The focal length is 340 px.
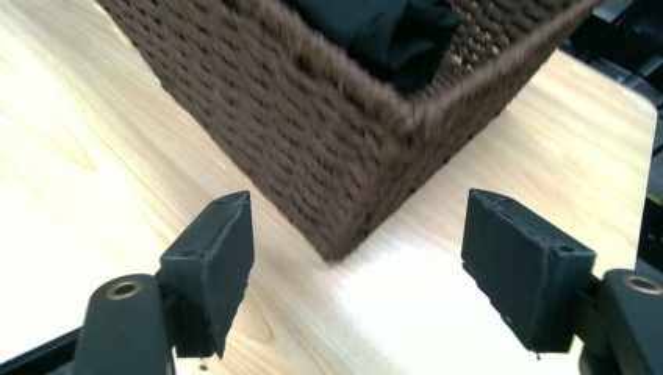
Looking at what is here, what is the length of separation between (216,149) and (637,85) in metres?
2.049

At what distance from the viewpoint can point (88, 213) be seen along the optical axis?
0.199 metres

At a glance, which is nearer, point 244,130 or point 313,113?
point 313,113

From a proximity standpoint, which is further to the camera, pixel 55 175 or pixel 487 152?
pixel 487 152

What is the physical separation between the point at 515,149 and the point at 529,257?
269mm

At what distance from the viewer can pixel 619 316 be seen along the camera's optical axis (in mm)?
56

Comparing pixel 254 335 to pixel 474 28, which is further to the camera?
pixel 474 28

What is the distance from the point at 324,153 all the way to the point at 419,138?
0.051m

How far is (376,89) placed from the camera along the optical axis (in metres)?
0.117

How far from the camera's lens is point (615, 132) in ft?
1.157

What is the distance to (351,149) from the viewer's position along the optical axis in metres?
0.142

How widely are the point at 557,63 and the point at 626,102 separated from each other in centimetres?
8.7

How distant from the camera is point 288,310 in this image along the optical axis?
0.193 metres

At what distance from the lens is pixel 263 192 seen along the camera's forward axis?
227 mm

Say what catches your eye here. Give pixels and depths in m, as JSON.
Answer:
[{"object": "black cloth", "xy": [376, 30], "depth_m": 0.232}]

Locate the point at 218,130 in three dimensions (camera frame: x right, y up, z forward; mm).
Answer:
(-76, 38, 230)

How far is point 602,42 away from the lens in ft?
5.468

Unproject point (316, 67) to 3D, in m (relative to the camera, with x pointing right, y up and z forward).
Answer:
(-0.005, 0.046, 0.131)
